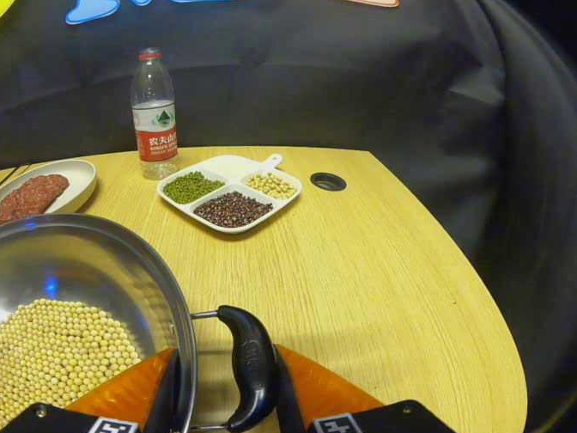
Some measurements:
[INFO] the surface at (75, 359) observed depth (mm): 128
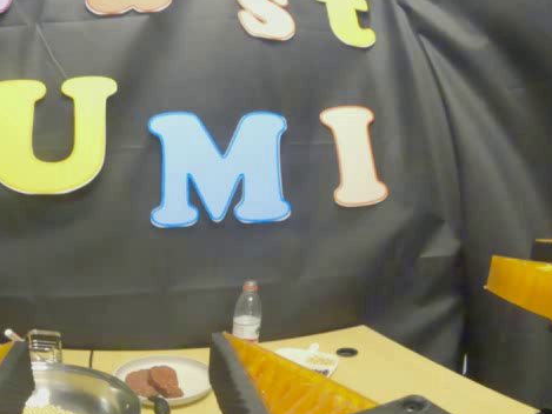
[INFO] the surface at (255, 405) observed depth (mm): 103
